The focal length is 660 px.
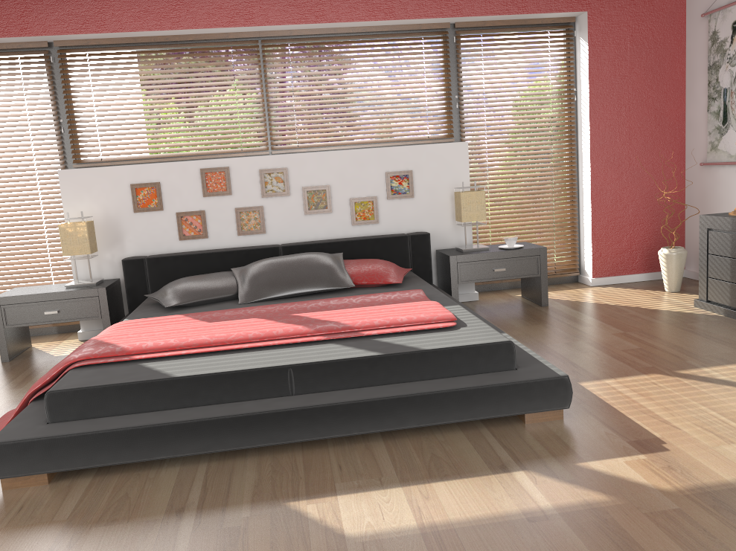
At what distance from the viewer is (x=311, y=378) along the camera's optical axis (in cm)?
261

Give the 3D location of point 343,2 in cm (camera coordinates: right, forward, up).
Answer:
(-18, 472, 195)

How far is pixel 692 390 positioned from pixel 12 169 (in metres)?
4.58

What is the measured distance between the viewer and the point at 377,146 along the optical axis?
509cm

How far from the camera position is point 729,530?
1.80 m

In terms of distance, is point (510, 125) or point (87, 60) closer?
point (87, 60)

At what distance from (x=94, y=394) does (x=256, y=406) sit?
616mm

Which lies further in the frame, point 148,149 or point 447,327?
point 148,149

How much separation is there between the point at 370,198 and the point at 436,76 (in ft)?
3.63

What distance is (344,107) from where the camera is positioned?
5.06 metres

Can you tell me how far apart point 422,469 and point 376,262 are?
84.9 inches

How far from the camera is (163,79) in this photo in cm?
485

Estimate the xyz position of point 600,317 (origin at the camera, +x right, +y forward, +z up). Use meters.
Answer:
(1.50, 4.26, -0.27)

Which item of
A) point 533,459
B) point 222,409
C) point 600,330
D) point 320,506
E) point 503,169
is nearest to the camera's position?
point 320,506

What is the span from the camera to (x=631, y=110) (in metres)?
5.12

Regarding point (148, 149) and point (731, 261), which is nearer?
point (731, 261)

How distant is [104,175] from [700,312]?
4060 millimetres

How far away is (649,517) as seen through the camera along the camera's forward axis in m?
1.89

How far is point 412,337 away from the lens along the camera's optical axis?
2.87 meters

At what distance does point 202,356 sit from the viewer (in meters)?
2.82

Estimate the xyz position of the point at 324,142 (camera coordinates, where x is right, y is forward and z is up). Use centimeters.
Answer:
(-33, 508, 102)

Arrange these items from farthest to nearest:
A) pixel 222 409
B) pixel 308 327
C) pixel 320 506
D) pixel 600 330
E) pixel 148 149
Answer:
1. pixel 148 149
2. pixel 600 330
3. pixel 308 327
4. pixel 222 409
5. pixel 320 506

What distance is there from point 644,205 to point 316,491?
13.4 ft
